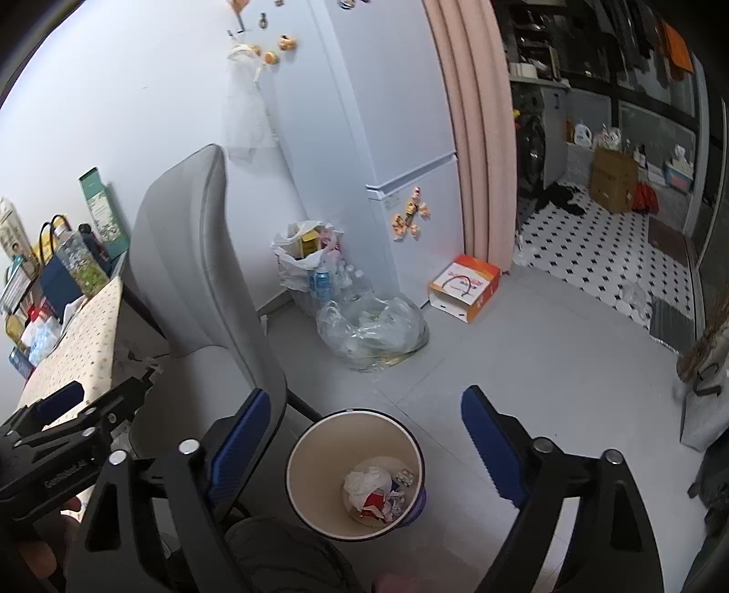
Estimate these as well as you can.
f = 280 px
From the viewpoint of this photo, the surface at (334, 226) is 109.6 centimeters away.
Relative to the camera, the surface at (434, 327) sits at a depth of 111.1 centimeters.
The straight-line distance between the surface at (220, 249) and the surface at (434, 327) is 90.8 centimeters.
Along the optical axis, the surface at (134, 212) lies beyond the surface at (241, 285) by 32.1 centimeters.
